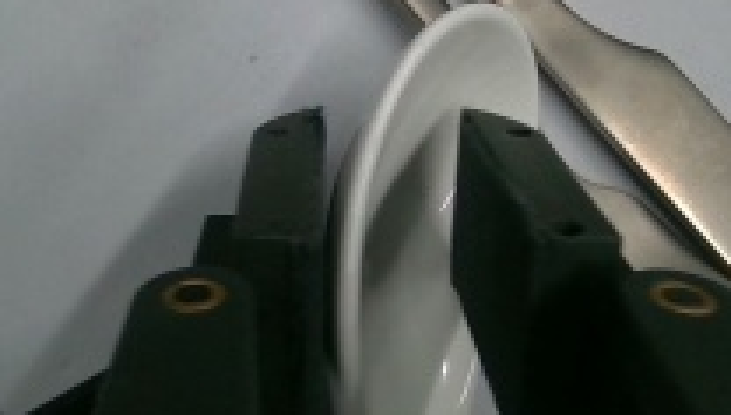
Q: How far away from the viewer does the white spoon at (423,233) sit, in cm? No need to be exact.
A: 10cm
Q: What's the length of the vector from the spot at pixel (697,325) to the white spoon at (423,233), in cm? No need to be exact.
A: 4cm
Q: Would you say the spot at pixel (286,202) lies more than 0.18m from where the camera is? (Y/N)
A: N
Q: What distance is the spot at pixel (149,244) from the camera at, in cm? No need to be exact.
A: 11cm
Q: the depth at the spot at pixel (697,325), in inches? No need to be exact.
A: 3in
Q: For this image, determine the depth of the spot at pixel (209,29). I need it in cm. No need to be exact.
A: 12cm
